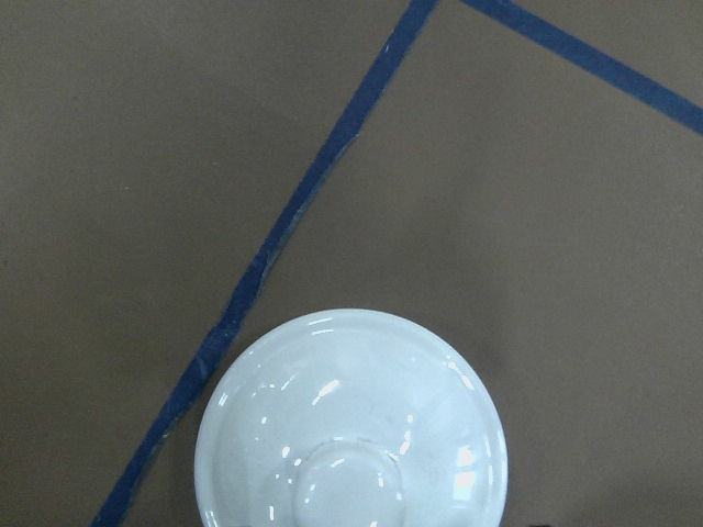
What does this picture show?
A shiny white round object with a raised round center, resembling a lid, sits on a brown surface marked with strips of blue tape.

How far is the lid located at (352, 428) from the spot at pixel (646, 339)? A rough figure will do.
11 centimetres

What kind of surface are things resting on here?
A brown surface with blue lines

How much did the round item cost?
The photo doesn't show its price, so I can't tell.

